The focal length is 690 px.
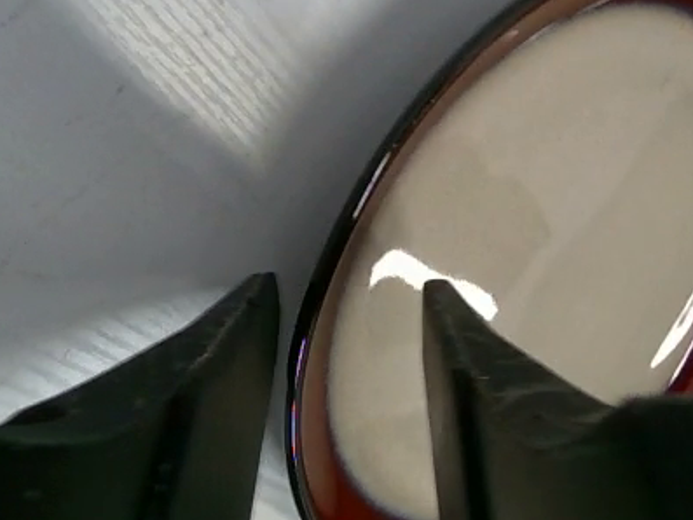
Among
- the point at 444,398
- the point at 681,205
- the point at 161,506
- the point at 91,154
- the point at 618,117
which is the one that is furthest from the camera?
the point at 681,205

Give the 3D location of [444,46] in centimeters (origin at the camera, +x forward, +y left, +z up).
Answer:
(15.5, -2.3, 4.9)

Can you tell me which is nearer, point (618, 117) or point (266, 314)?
point (266, 314)

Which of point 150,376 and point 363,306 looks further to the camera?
point 363,306

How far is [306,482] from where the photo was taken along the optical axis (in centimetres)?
16.5

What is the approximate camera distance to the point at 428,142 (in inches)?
6.18

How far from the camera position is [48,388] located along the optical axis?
14.2 cm

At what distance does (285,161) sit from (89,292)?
0.048 m

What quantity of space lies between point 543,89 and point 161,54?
93 millimetres

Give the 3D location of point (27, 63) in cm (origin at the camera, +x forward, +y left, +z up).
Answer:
(11.5, 5.4, 3.3)

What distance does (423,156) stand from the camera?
0.518 feet

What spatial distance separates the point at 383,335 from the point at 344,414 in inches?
0.90

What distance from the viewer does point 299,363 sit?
0.149 metres

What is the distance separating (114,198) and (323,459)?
85mm

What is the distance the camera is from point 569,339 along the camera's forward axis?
8.78 inches

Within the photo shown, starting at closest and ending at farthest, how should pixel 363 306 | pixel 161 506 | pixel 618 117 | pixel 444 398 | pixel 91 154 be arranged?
pixel 161 506, pixel 444 398, pixel 91 154, pixel 363 306, pixel 618 117

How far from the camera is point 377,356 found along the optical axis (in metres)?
0.175

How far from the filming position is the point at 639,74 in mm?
182

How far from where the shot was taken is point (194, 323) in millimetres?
114

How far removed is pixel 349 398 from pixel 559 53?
0.329 ft

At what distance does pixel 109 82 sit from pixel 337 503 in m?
0.119

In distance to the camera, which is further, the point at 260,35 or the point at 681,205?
the point at 681,205

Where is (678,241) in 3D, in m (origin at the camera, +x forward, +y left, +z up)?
(0.233, -0.115, 0.006)
